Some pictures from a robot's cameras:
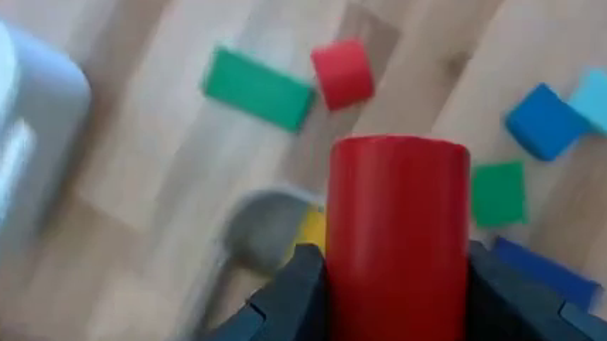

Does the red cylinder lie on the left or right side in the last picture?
right
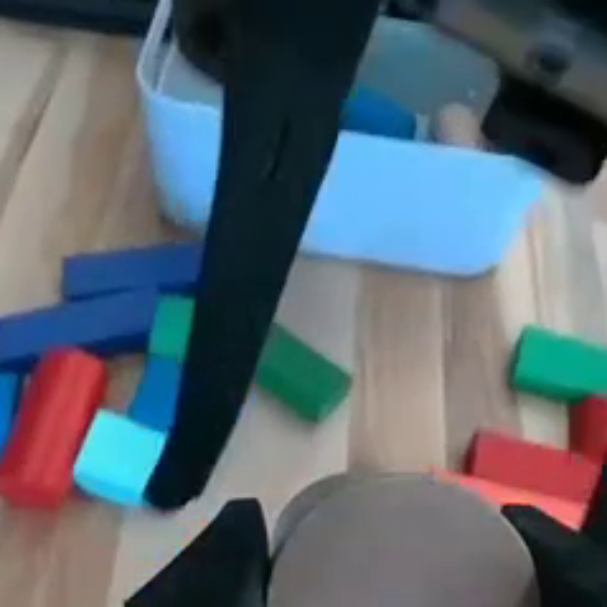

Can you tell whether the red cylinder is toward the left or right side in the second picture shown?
left
